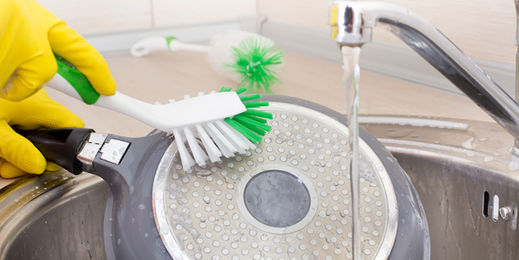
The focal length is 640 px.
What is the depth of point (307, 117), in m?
0.56
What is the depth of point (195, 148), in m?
0.52
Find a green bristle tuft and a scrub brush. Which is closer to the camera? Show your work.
Green bristle tuft: pixel (256, 64), depth ≈ 80.1 cm
Scrub brush: pixel (184, 116), depth ≈ 52.7 cm
Compare the depths: 52.7 < 80.1
Answer: scrub brush
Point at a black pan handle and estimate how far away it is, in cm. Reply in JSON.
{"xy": [60, 145], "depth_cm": 55.5}
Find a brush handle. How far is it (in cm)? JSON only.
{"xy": [92, 97], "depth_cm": 50.2}
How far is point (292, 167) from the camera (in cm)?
52.2
